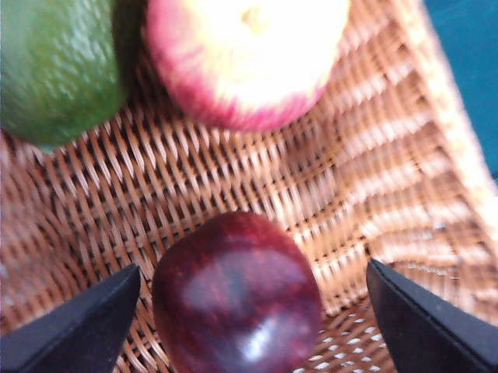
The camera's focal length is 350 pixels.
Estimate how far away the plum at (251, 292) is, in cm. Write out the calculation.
Real size ~ 5.7 cm
Opposite edges: (152, 292), (320, 292)
Size in pixels = 320 - 152 = 168 px
Depth = focal length * real size / size in pixels = 350 * 5.7 / 168 = 11.9 cm
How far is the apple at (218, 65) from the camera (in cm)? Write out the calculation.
Real size ~ 5.9 cm
Opposite edges: (156, 65), (332, 65)
Size in pixels = 332 - 156 = 176 px
Depth = focal length * real size / size in pixels = 350 * 5.9 / 176 = 11.7 cm
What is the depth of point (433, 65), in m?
0.133
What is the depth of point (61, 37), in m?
0.111
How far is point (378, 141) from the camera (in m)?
0.157
